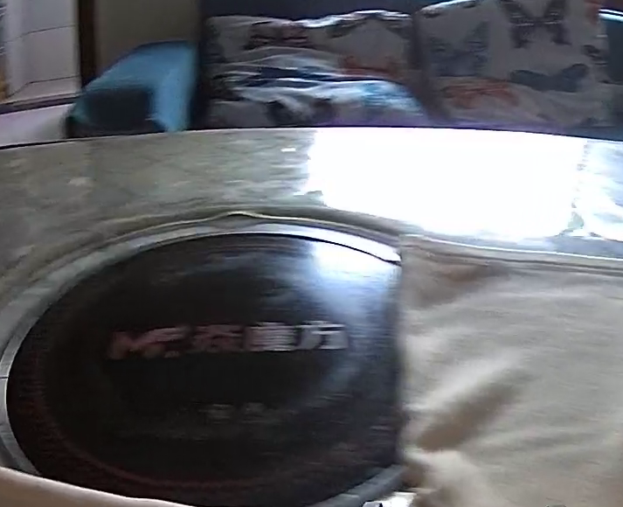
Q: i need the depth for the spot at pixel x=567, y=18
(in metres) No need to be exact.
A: Estimated at 1.85 metres.
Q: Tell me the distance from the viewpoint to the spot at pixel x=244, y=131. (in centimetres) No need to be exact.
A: Estimated at 60 centimetres.
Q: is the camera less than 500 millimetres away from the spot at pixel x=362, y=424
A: yes
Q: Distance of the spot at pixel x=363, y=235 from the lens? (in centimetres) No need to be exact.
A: It's roughly 41 centimetres from the lens.
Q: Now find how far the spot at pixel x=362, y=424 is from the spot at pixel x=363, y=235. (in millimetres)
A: I'd say 172 millimetres.
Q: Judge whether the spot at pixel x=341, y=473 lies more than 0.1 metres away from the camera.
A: yes
